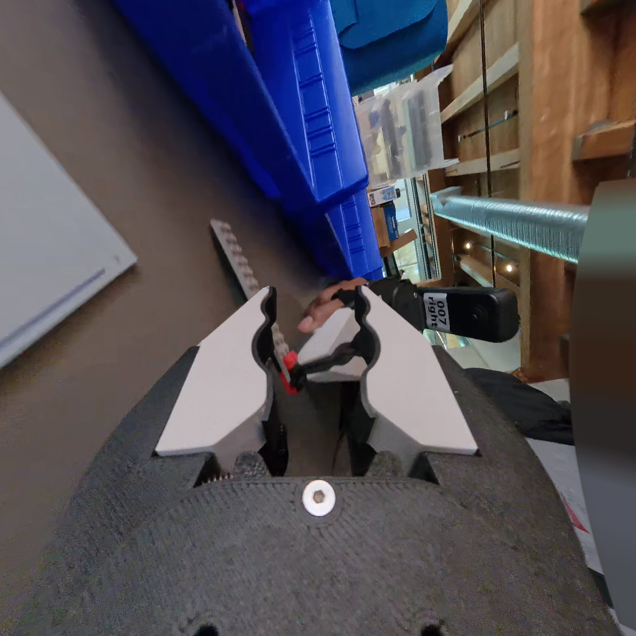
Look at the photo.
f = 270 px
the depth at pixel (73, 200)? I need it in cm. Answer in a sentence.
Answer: The depth at pixel (73, 200) is 9.0 cm.
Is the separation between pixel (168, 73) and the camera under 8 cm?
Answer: No.
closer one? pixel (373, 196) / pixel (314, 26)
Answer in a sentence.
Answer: Between pixel (373, 196) and pixel (314, 26), the lens is nearest to pixel (314, 26).
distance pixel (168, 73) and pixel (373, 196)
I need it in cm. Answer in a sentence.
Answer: The distance of pixel (168, 73) from pixel (373, 196) is about 150.9 cm.
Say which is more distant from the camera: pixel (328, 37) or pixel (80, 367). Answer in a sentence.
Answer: Between pixel (328, 37) and pixel (80, 367), the one lying at greater depth is pixel (328, 37).
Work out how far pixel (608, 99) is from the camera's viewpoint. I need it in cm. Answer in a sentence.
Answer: The range from the camera to pixel (608, 99) is 266.1 cm.
